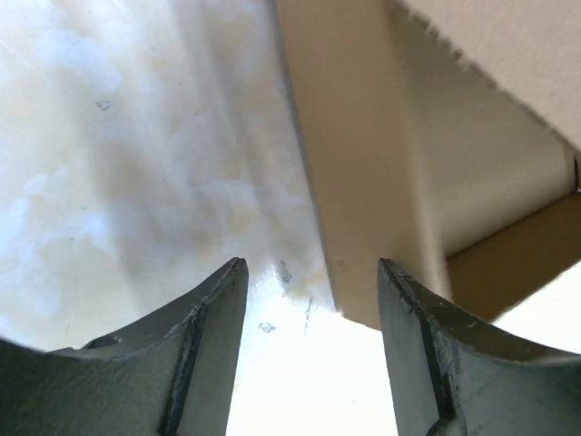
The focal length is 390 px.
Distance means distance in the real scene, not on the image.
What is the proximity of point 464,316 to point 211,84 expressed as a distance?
0.417ft

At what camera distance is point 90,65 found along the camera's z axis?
0.456ft

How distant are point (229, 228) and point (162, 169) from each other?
0.115 ft

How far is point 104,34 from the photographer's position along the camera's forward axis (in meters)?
0.141

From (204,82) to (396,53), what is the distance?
0.252ft

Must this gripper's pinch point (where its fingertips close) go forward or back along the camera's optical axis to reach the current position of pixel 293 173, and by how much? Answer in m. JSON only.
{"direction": "forward", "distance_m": 0.031}

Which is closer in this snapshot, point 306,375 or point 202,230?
point 202,230

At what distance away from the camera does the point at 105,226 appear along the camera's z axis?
5.61 inches

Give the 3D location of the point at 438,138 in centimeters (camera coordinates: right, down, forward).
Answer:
(8.4, -4.5, 21.8)

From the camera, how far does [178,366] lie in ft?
0.243

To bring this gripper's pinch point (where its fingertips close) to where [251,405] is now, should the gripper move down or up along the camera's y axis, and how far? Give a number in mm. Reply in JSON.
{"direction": "down", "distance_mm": 62}

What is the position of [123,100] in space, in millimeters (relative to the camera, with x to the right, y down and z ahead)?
(-60, -43, 145)

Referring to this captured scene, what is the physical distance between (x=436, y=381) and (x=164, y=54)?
0.143 metres

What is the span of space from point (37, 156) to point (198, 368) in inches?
3.71

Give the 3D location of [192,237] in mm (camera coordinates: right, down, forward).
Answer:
(-39, 8, 158)

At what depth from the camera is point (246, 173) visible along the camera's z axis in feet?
0.553

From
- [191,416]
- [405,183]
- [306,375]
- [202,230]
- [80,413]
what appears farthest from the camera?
[306,375]

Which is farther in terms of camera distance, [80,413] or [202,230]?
[202,230]

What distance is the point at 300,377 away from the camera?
184mm

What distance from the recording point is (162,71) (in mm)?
151

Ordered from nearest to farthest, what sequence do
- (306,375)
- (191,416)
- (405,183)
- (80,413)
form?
(80,413) → (191,416) → (405,183) → (306,375)

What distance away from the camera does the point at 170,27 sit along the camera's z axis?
15.2cm

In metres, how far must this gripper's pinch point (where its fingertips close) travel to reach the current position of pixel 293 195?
0.043

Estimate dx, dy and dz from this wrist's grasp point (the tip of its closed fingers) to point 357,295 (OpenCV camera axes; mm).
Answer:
(23, 16, 30)

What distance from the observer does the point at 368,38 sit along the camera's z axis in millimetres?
129

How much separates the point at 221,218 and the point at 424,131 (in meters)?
0.124

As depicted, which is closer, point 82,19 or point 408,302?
point 408,302
